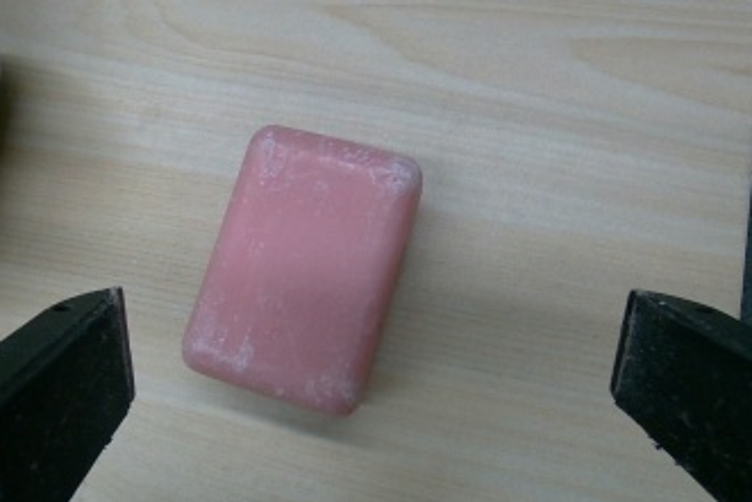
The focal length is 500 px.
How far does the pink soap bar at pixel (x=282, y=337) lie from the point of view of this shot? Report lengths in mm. 133 mm, roughly.
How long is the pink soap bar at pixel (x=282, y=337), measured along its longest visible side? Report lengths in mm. It measures roughly 73 mm.
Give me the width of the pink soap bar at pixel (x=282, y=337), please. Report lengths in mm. Best guess: 50 mm.
